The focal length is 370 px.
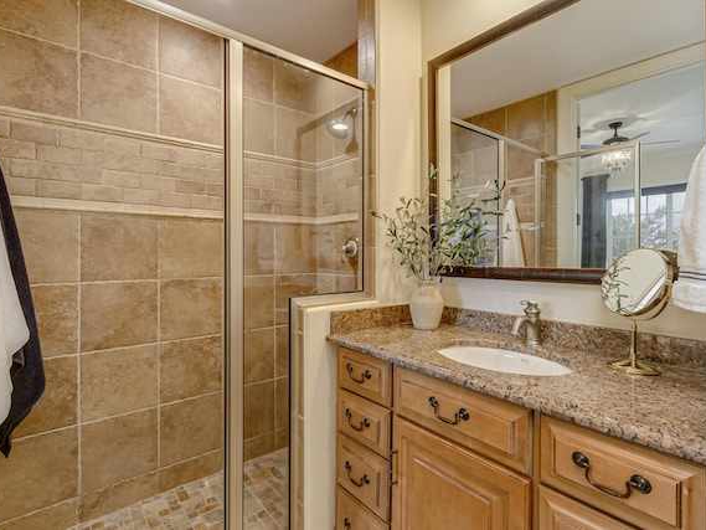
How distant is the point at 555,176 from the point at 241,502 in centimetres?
167

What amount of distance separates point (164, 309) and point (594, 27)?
6.95 feet

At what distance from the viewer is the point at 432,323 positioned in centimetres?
152

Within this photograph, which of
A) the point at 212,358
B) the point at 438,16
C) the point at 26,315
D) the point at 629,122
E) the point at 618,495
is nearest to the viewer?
the point at 618,495

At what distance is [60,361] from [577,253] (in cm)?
211

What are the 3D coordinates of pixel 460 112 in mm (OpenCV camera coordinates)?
(470, -661, 1590)

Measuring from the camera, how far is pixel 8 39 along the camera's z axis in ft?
4.92

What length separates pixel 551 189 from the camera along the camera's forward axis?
1301 millimetres

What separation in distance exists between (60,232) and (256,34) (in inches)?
57.3

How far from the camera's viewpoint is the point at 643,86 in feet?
3.58

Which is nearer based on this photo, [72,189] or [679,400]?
[679,400]

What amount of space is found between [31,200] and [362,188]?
1364 mm

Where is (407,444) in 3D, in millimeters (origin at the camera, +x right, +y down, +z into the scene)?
(171, 558, 1142)

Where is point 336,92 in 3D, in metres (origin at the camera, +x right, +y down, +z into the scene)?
(-0.07, -0.75, 1.61)

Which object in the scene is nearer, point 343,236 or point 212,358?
point 343,236

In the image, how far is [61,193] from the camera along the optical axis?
161cm

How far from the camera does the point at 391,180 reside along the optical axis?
166cm

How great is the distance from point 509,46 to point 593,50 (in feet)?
1.08

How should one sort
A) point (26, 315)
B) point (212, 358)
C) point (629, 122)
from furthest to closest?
point (212, 358)
point (26, 315)
point (629, 122)

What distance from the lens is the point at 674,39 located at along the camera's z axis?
1.04 metres

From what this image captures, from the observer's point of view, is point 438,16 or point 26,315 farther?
point 438,16

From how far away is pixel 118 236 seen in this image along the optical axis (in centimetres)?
175

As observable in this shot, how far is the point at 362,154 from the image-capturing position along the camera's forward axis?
5.40 ft
